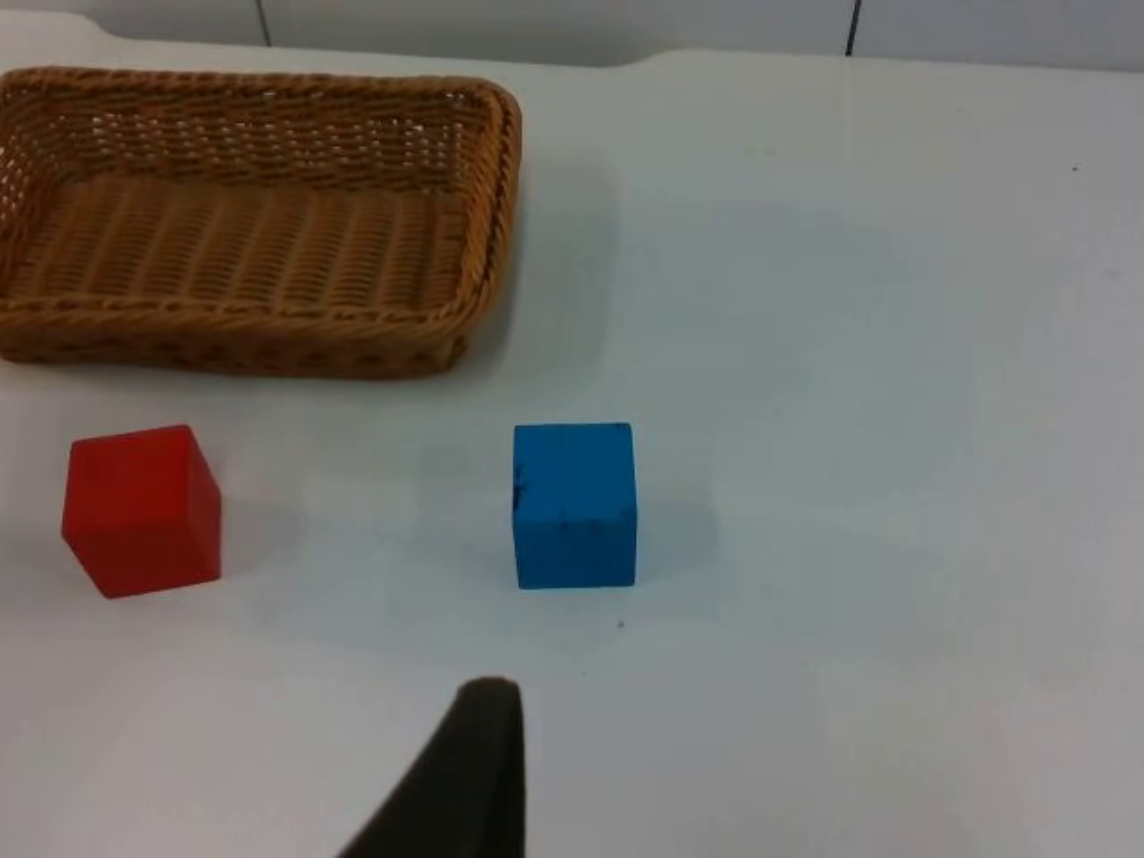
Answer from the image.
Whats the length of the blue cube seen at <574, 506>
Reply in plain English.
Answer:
About 0.068 m.
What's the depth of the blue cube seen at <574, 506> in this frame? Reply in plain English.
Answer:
Around 0.422 m.
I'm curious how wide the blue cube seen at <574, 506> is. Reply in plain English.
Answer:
Roughly 0.048 m.
